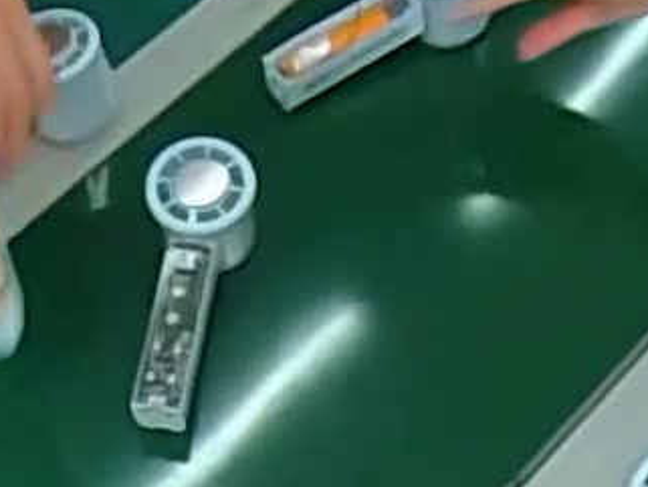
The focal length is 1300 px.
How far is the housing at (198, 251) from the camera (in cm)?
69.1
